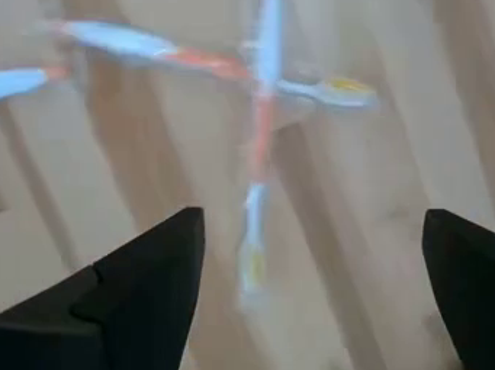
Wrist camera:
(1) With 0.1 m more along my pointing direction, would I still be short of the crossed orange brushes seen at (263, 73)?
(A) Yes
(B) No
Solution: A
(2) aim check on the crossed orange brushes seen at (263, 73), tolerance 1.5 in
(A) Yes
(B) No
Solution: A
